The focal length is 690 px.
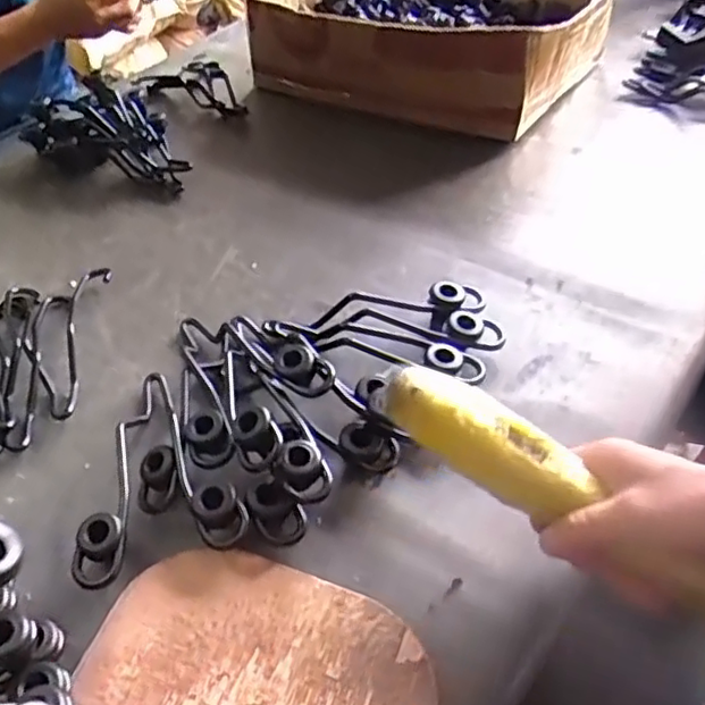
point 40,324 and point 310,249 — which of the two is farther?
point 310,249

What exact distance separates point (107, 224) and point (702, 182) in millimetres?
699

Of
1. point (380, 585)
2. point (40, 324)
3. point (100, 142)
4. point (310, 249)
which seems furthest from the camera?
point (100, 142)

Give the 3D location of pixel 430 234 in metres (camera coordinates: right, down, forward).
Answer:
(0.083, -0.127, 0.754)

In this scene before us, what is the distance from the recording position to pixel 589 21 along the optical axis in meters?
0.914

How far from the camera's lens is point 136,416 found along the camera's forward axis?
0.572 meters

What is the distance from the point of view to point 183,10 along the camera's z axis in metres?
2.186

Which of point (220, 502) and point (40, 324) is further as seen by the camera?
point (40, 324)

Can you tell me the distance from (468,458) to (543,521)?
0.060 metres

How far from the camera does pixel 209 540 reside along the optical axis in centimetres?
46.3

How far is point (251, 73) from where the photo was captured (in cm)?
103.9

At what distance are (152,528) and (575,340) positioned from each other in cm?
39.3

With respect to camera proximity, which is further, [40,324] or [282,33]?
[282,33]

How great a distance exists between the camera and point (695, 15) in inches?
40.09

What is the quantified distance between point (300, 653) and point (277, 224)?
1.575 feet

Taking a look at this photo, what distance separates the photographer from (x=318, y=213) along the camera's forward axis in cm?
78.9

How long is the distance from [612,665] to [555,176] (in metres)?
0.526

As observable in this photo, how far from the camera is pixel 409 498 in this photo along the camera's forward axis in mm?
515

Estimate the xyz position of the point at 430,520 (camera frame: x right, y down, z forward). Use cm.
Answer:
(5.5, 12.0, 50.2)

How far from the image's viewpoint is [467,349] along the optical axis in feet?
1.958

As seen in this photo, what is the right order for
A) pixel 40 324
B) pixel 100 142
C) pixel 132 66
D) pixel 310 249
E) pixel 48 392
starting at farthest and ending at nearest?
pixel 132 66
pixel 100 142
pixel 310 249
pixel 40 324
pixel 48 392

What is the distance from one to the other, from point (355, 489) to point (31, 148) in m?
0.685

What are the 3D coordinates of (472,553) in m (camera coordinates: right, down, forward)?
(0.081, 0.137, 0.481)
